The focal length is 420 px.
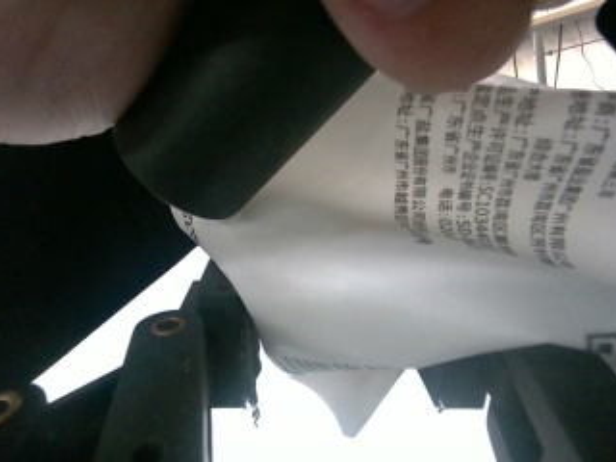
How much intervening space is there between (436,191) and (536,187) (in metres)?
0.016

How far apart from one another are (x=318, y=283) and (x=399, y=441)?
181 mm

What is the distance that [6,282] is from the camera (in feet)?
2.070

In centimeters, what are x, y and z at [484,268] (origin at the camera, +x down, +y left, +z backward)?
(0.6, -2.9, -7.0)

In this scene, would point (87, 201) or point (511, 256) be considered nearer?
point (511, 256)

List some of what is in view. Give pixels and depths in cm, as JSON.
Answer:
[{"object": "printed white packet", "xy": [424, 251], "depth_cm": 7.2}]

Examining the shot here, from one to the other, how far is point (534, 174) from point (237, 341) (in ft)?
0.201

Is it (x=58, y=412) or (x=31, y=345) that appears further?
(x=31, y=345)

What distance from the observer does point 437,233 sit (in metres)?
0.069

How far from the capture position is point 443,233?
69mm

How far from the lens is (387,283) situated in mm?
74

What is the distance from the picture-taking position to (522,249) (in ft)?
0.220

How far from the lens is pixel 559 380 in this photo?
6.3 cm

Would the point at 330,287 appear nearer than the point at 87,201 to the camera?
Yes

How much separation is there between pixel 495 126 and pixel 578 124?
0.012 meters

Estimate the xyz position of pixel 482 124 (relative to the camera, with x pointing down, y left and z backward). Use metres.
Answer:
(-0.018, -0.030, -0.072)

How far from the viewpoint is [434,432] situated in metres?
0.220

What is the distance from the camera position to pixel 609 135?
6.4 cm
